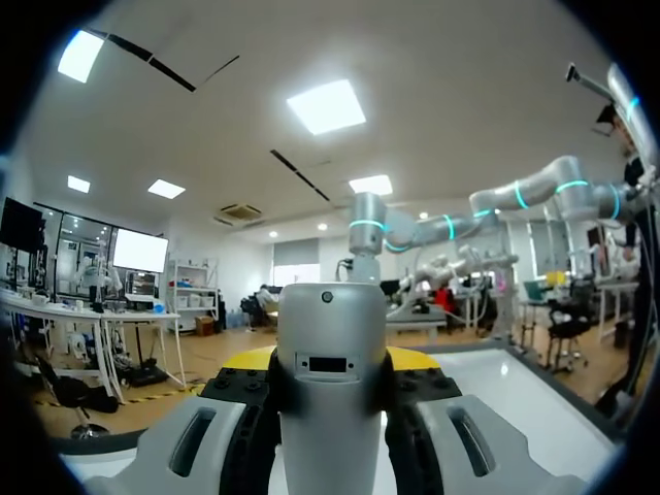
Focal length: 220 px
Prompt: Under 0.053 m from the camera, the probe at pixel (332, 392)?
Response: No

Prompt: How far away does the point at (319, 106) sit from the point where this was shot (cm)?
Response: 167.2

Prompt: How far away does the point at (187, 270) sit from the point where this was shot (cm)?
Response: 404.6

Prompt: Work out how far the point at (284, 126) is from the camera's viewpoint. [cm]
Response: 201.2

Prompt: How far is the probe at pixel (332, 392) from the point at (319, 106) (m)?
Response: 2.143

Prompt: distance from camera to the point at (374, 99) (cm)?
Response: 167.5

